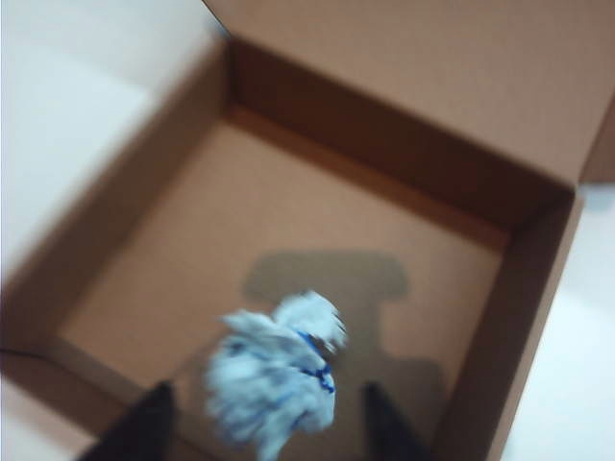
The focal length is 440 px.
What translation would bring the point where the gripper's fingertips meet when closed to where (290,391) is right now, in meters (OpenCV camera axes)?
(0.004, 0.000, 0.006)

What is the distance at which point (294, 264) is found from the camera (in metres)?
0.249

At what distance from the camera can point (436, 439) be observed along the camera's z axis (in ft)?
0.706

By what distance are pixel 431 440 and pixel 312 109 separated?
0.186m

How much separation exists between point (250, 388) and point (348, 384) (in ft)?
0.455

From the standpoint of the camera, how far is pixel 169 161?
250 millimetres

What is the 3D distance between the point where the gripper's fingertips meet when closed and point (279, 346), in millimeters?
14

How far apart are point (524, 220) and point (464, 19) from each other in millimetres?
113

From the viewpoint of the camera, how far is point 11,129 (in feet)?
0.898

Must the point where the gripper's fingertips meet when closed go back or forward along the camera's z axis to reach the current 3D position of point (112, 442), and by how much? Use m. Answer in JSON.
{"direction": "back", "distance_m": 0.019}

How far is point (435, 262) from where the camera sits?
0.827ft

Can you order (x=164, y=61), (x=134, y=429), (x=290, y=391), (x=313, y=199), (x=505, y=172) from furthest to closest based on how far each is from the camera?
(x=164, y=61) → (x=313, y=199) → (x=505, y=172) → (x=290, y=391) → (x=134, y=429)

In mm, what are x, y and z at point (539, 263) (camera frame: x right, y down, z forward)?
(107, 16, 207)

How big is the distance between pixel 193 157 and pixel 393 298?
14.7cm

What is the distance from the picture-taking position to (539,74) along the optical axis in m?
0.227

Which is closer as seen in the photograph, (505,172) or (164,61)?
(505,172)

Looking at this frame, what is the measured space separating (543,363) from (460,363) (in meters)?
0.046

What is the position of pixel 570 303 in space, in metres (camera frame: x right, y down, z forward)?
(0.146, 0.042, 0.249)

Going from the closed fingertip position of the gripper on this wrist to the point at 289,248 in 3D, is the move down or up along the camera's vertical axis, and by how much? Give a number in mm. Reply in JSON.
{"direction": "up", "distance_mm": 26}

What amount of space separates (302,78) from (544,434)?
22.3 centimetres

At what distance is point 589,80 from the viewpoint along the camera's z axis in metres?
0.225

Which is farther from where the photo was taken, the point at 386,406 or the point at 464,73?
the point at 464,73

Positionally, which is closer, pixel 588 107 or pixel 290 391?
pixel 290 391

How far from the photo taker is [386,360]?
9.14 inches

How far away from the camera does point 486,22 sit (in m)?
0.235

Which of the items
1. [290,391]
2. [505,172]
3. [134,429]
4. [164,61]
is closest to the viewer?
[134,429]

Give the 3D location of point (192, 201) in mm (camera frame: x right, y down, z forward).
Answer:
(-72, -17, 260)
